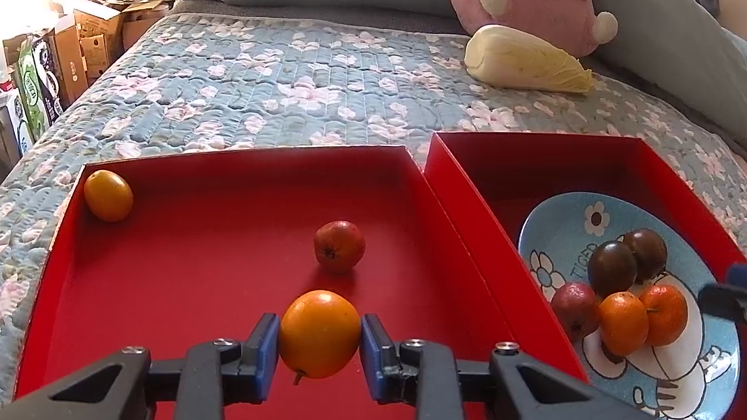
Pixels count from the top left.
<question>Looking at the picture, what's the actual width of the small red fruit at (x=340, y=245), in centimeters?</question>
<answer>That'd be about 2.9 centimeters.</answer>
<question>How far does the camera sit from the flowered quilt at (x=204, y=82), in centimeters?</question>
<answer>42.7 centimeters.</answer>
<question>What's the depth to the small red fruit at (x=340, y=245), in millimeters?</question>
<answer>The small red fruit at (x=340, y=245) sits about 234 millimeters away.</answer>
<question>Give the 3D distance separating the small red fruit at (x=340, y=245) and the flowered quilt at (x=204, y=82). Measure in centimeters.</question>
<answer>Around 29.2 centimeters.</answer>
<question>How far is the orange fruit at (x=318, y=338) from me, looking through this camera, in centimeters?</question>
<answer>Approximately 13.5 centimeters.</answer>
